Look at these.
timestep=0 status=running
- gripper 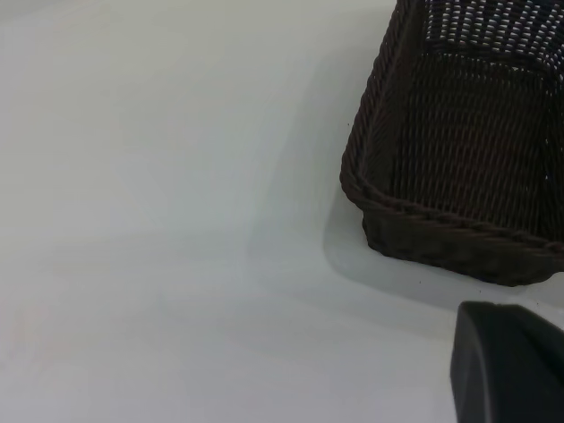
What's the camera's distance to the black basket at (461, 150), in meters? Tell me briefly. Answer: About 0.516 m.
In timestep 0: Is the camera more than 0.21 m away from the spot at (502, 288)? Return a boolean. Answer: true
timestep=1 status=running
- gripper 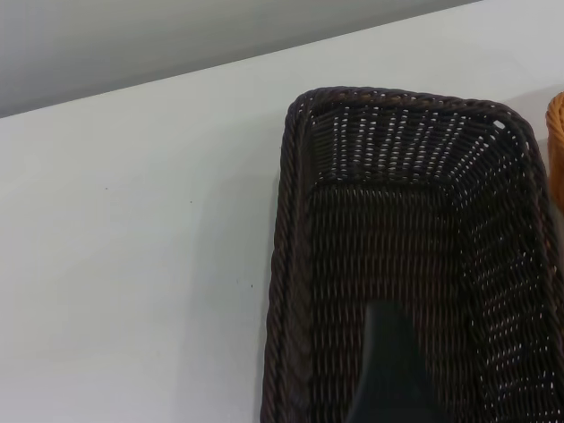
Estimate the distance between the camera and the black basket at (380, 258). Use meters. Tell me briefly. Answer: 0.484 m, roughly.
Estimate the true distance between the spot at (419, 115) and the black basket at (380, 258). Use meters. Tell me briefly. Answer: They're about 0.127 m apart.
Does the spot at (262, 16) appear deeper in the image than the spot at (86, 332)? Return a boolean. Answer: true
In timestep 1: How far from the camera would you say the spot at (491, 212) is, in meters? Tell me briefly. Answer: The depth is 0.466 m.
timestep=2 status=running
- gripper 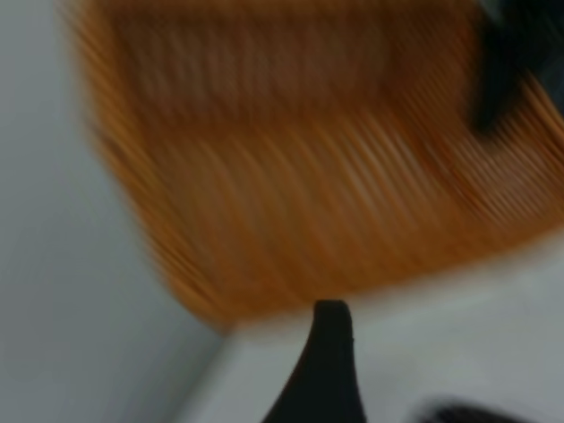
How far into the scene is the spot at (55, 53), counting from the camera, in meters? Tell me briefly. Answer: It's roughly 0.406 m from the lens.
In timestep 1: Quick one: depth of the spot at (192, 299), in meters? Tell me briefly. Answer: 0.475 m.
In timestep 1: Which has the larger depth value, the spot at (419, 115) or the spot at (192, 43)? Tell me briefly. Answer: The spot at (192, 43) is deeper.
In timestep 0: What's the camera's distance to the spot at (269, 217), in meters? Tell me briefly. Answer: I'd estimate 0.494 m.
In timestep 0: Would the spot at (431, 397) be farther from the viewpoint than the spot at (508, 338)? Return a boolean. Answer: true
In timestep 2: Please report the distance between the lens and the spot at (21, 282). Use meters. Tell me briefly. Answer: Its depth is about 0.353 m.
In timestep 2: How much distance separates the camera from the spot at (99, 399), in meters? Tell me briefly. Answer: 0.355 m, roughly.
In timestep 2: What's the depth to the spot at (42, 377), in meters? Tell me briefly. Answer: Depth: 0.345 m.
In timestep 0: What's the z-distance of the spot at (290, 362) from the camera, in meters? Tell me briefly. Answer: Close to 0.423 m.
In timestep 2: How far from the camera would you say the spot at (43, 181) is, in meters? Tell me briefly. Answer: It's 0.376 m away.
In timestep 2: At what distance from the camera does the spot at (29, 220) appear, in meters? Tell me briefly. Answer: I'd say 0.365 m.
